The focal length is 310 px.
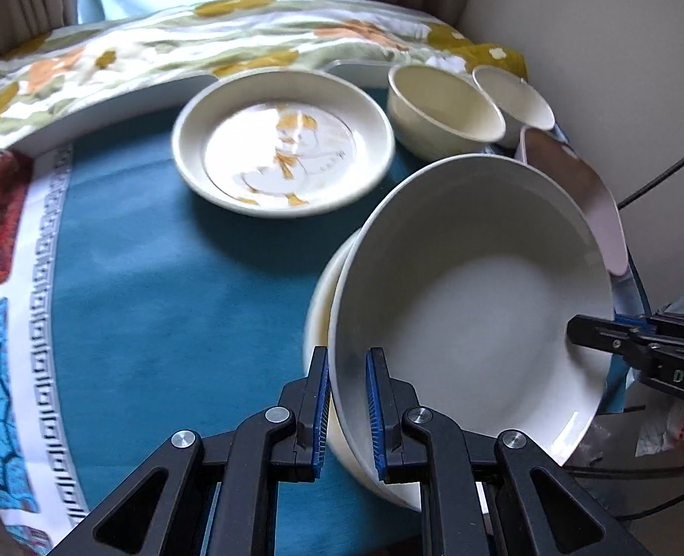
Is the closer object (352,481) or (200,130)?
(352,481)

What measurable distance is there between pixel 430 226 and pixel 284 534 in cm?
19.9

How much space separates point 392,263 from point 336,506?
5.93 inches

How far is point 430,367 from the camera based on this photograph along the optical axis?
139 mm

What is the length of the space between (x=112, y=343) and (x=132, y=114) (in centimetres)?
22.0

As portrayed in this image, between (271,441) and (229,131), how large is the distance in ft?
0.822

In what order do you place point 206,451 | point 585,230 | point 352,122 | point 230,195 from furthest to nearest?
point 352,122 → point 230,195 → point 585,230 → point 206,451

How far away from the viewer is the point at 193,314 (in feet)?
0.599

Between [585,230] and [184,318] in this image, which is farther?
[184,318]

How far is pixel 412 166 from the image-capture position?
0.266m

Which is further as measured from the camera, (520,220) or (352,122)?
(352,122)

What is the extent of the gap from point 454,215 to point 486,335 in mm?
66

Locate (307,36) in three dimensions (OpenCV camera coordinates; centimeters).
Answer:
(-9.4, -62.7, 62.2)

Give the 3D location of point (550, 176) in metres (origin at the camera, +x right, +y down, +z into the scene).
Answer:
(0.232, -0.113, 0.274)

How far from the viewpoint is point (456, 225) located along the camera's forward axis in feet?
0.495

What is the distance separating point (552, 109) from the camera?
765mm

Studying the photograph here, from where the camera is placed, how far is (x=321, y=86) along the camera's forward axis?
255 mm

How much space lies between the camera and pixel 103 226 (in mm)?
189

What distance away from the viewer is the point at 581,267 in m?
0.149

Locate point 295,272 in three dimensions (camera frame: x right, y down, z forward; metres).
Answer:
(-0.031, -0.004, 0.207)

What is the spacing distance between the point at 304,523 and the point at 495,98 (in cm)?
47.0

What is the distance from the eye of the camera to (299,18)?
648mm

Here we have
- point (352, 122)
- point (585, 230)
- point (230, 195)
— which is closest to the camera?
point (585, 230)
